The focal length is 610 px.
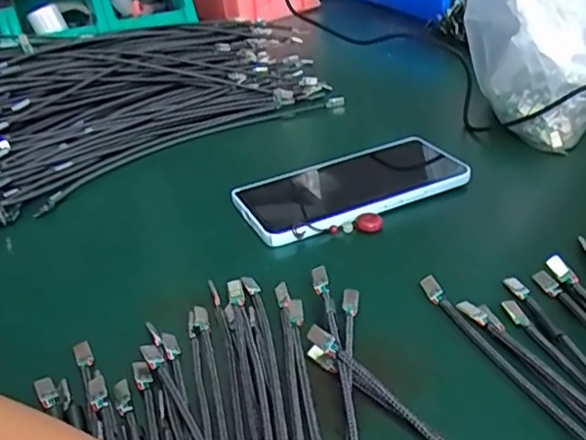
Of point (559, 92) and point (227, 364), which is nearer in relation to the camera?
point (227, 364)

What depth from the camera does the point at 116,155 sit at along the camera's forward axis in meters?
0.56

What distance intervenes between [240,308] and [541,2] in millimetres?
341

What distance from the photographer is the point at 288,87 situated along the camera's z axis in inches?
24.77

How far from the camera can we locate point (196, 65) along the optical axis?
664 millimetres

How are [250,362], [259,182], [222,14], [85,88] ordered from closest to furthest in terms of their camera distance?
1. [250,362]
2. [259,182]
3. [85,88]
4. [222,14]

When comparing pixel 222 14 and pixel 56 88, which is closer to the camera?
pixel 56 88

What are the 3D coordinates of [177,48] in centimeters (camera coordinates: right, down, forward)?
(-12.5, -18.6, 65.8)

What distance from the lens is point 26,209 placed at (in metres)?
0.48

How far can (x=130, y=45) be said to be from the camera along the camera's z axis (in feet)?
2.11

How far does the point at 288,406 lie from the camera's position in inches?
10.78

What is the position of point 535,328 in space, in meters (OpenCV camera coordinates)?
(0.124, 0.055, 0.310)

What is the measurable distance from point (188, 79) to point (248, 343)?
1.354 feet

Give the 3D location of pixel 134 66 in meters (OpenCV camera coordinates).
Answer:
(-0.166, -0.160, 0.634)

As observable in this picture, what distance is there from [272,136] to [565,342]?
363mm

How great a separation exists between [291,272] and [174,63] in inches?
13.59

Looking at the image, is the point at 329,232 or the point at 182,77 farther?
the point at 182,77

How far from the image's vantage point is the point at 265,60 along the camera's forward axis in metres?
0.68

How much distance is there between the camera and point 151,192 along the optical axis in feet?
1.73

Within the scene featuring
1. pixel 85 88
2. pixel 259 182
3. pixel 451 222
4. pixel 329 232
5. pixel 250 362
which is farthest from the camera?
pixel 85 88

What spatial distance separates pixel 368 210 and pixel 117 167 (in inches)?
9.75

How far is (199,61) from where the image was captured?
0.66 m

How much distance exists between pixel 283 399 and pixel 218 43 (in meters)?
0.48
